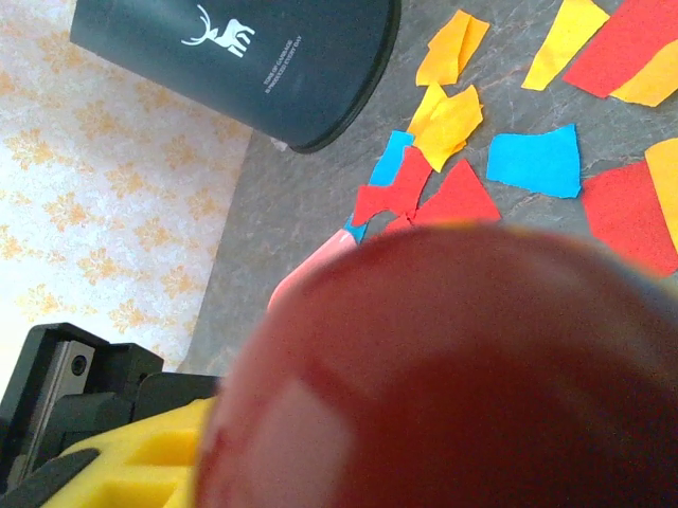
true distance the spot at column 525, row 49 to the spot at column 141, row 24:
308 mm
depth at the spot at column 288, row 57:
391 mm
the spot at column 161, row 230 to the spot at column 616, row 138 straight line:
637 mm
